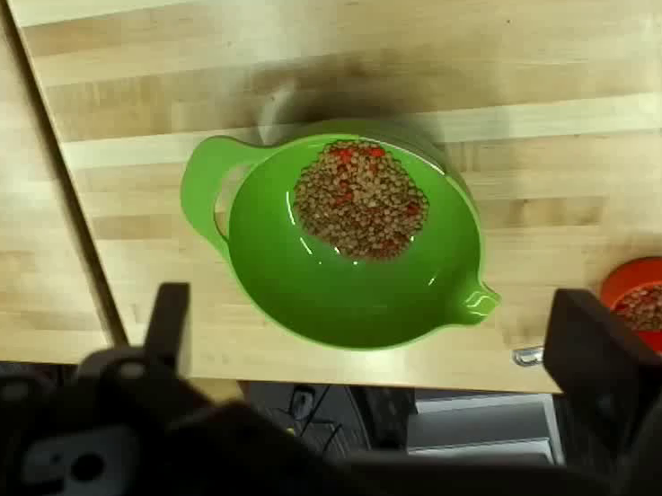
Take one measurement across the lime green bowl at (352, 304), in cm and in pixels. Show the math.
Physical size ≈ 18.9 cm
Edges: (220, 253), (476, 217)
Size in pixels = √((476 − 220)² + (253 − 217)²) = 259 px
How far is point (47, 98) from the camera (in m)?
0.576
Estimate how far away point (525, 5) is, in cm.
44.4
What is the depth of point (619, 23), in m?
0.436
